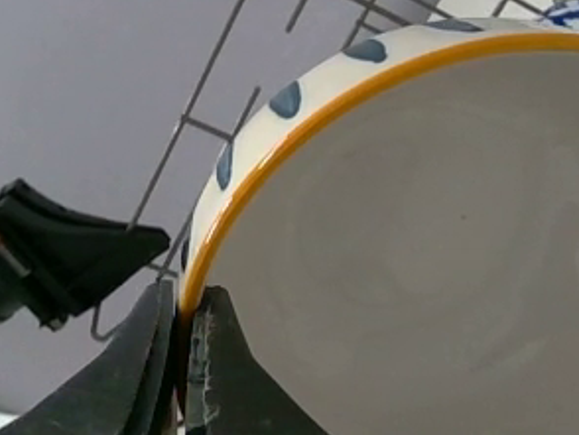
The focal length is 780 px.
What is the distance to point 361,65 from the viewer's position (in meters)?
0.135

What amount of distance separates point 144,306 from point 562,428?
110mm

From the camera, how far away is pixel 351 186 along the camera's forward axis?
0.557 ft

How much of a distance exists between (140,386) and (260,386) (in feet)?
0.047

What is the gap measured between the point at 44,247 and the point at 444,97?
0.437 m

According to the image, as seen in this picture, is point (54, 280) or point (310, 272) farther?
point (54, 280)

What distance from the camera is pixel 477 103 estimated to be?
159mm

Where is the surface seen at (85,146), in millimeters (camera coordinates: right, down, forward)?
(-250, -87, 932)

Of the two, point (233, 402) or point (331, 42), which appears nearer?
point (233, 402)

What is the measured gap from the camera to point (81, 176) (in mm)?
948

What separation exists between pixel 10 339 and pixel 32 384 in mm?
82

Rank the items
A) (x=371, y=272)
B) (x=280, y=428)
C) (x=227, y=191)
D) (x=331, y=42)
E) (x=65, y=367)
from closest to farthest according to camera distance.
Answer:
(x=280, y=428)
(x=227, y=191)
(x=371, y=272)
(x=331, y=42)
(x=65, y=367)

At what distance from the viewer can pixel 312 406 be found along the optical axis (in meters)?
0.177

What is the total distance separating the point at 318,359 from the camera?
0.179 metres

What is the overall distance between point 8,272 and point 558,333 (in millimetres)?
432

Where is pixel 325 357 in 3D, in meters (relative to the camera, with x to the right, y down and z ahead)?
(0.008, 0.032, 0.180)

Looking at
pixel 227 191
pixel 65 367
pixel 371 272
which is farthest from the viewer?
pixel 65 367

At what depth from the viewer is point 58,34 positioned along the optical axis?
86.6 centimetres

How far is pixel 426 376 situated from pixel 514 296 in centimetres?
2.8

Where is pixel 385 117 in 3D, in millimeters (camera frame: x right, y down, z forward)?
(19, -20, 159)

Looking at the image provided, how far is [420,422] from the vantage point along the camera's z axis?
0.186 metres

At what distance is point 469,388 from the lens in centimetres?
18.9

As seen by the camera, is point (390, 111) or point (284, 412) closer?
point (284, 412)
